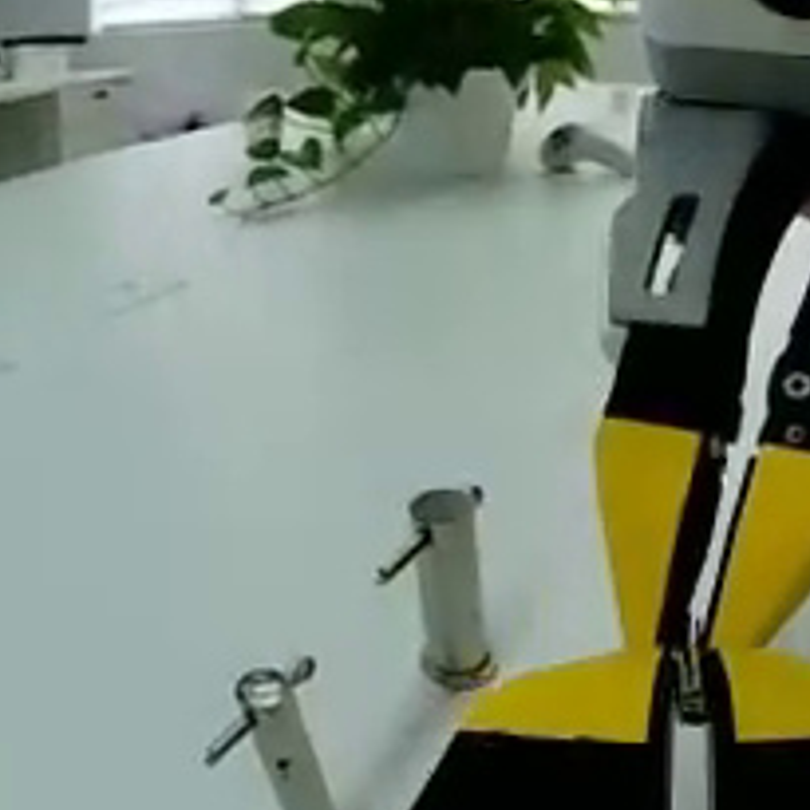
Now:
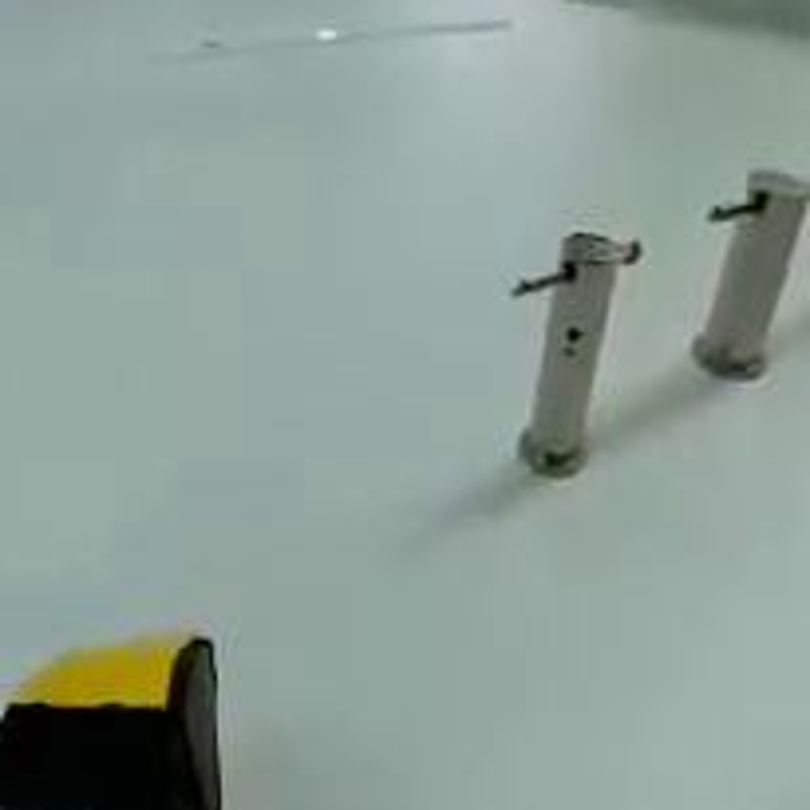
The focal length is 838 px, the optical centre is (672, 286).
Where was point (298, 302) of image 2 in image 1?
[51, 724]
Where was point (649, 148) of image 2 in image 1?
[342, 406]
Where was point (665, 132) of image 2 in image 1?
[355, 378]
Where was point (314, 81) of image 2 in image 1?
[9, 419]
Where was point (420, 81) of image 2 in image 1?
[109, 389]
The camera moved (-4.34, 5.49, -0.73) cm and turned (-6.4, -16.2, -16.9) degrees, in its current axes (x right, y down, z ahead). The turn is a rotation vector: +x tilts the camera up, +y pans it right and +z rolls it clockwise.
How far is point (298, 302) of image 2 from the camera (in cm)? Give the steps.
Match in image 1: (51, 724)
Lens distortion: too large to triangulate
Depth ≈ 25.2 cm
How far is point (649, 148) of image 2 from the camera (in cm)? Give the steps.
Match in image 1: (342, 406)
Lens distortion: too large to triangulate
Depth ≈ 45.1 cm
